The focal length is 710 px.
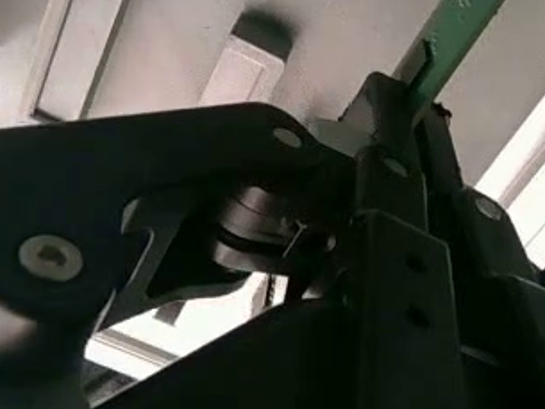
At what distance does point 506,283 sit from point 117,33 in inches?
5.74

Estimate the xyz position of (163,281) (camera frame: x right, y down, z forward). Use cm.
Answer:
(-1.6, 1.1, 10.8)

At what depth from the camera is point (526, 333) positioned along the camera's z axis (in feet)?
0.30

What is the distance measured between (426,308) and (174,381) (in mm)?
32

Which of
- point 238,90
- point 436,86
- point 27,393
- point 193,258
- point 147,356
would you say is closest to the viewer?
point 27,393

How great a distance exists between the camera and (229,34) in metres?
0.20

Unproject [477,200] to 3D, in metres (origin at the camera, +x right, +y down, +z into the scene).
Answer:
(0.038, -0.001, 0.129)

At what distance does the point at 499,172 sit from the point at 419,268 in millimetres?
145

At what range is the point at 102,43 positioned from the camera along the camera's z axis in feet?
0.67

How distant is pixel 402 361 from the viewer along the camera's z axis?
7.7 centimetres

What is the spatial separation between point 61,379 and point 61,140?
3.2 cm

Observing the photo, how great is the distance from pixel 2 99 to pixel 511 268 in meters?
0.17

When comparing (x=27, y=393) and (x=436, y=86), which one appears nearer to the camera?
(x=27, y=393)

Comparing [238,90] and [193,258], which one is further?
[238,90]

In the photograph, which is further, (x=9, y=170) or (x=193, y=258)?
(x=193, y=258)

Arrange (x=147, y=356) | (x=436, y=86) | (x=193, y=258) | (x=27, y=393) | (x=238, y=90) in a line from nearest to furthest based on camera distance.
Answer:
(x=27, y=393) → (x=193, y=258) → (x=436, y=86) → (x=238, y=90) → (x=147, y=356)

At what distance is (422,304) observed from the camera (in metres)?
0.09

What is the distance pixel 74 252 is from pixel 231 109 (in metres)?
0.04

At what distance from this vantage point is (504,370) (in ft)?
0.30

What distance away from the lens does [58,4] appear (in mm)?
196

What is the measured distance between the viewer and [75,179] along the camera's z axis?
8.9cm

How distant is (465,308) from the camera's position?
4.35 inches

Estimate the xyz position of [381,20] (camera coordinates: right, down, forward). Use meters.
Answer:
(0.031, -0.052, 0.196)
